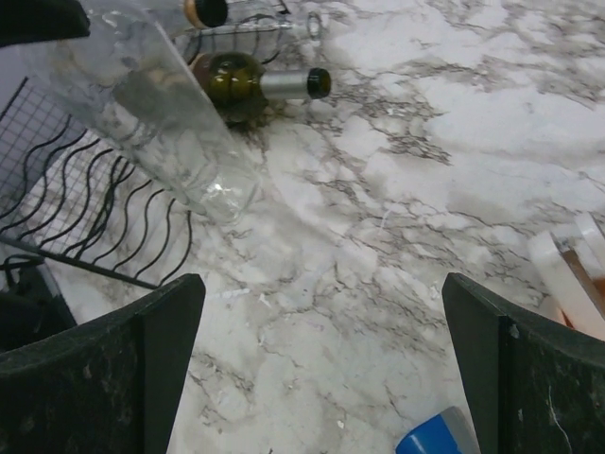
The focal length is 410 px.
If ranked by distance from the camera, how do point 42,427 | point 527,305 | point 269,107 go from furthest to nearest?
1. point 269,107
2. point 527,305
3. point 42,427

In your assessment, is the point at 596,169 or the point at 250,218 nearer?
the point at 596,169

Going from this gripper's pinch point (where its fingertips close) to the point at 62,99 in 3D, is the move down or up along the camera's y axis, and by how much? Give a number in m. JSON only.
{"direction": "up", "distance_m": 0.086}

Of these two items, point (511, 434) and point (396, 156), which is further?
point (396, 156)

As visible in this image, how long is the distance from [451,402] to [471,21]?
36.6 cm

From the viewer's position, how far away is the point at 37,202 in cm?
65.5

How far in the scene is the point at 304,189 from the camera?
0.420 m

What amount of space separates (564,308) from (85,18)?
0.266 meters

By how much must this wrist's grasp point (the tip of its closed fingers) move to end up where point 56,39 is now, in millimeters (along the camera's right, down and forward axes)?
(-103, -92, 17)

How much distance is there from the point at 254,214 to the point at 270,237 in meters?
0.038

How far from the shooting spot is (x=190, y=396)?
0.385 m

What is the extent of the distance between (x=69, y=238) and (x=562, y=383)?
2.028ft

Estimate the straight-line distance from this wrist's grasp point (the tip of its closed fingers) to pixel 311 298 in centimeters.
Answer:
22.1

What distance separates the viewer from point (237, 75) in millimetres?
430

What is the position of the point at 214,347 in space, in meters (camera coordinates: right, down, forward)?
(-0.082, 0.114, 0.394)

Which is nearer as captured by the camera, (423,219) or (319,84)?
(423,219)

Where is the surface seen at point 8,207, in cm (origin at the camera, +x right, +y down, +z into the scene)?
(-46.5, -3.1, 68.9)

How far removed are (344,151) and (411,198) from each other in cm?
9.3

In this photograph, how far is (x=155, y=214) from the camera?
509 mm

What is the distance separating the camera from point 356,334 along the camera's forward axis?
0.333m

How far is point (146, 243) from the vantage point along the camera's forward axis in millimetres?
495

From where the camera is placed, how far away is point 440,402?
282mm

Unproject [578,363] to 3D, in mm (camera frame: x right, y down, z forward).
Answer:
(47, 23, 65)

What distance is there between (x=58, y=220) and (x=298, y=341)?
43.6 centimetres

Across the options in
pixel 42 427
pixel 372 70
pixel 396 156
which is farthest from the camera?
pixel 372 70

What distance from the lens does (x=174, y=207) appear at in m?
0.501

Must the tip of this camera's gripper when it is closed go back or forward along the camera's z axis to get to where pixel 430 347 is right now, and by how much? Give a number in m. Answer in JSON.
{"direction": "forward", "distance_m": 0.151}
